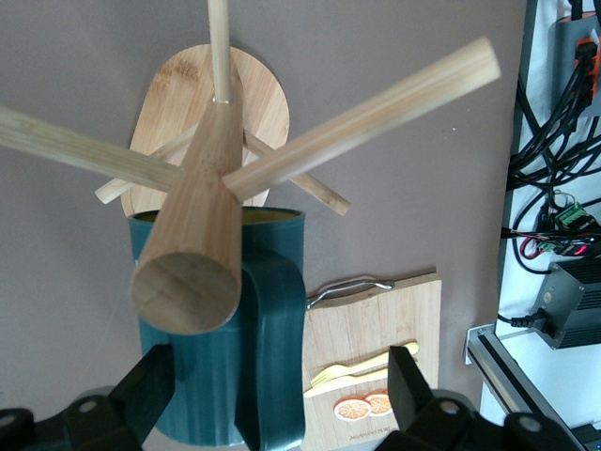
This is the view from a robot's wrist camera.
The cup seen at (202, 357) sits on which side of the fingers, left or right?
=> Left
